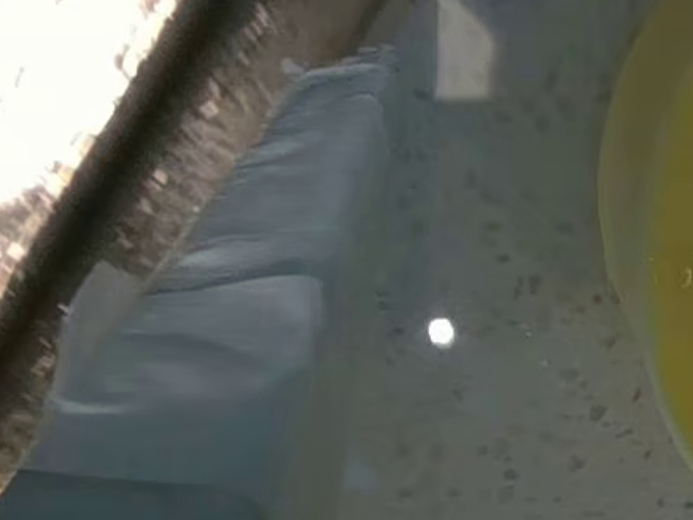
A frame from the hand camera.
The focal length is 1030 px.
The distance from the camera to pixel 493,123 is 7.2 inches.
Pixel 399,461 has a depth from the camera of 7.9 inches.
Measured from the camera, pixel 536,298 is 7.7 inches away.
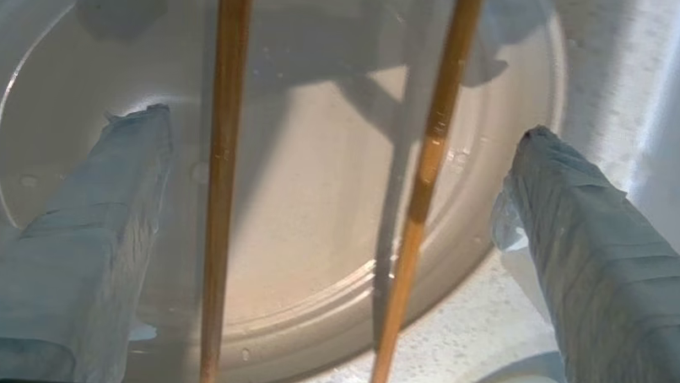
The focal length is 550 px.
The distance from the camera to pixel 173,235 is 7.4 inches.
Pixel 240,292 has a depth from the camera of 8.4 inches.
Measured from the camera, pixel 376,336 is 9.1 inches away.
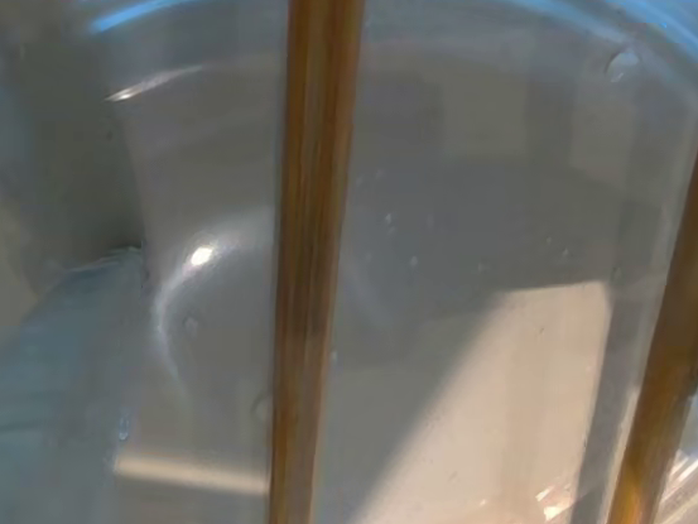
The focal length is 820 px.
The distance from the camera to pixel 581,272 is 5.6 inches.
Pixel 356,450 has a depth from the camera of 6.4 inches.
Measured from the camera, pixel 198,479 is 6.4 inches away.
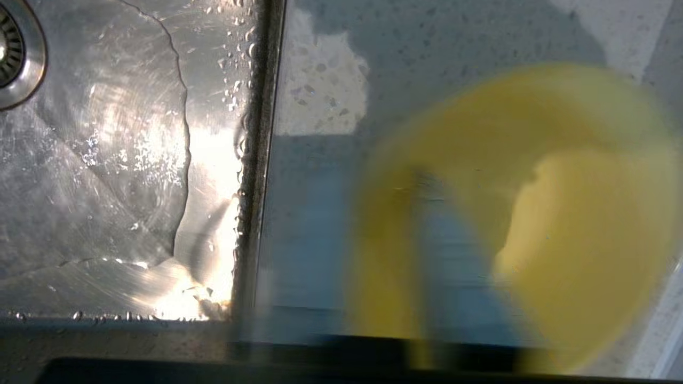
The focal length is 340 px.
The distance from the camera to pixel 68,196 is 12.9 inches.
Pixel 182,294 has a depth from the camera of 14.3 inches.
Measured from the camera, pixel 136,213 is 13.4 inches away.
